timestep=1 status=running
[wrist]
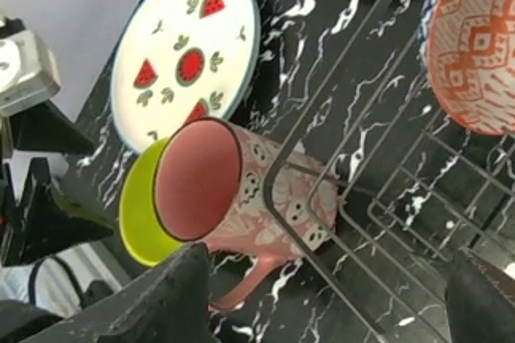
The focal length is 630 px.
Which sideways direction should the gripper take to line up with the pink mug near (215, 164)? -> Left.
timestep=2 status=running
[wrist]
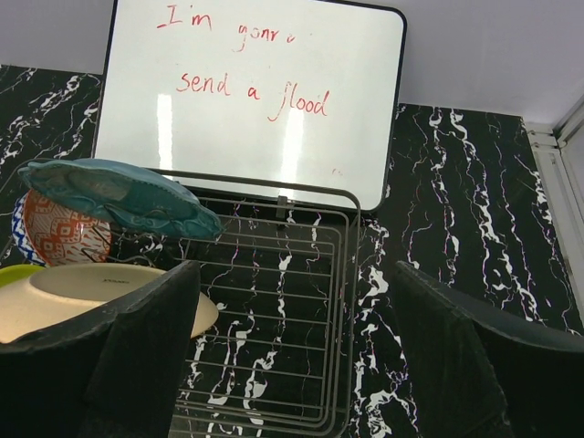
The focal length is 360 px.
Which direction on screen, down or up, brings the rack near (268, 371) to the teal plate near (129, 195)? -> Up.
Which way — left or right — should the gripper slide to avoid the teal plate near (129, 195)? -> Right.
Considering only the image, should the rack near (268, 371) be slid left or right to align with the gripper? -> Right.
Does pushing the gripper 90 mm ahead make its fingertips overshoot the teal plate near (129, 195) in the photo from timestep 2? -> No.
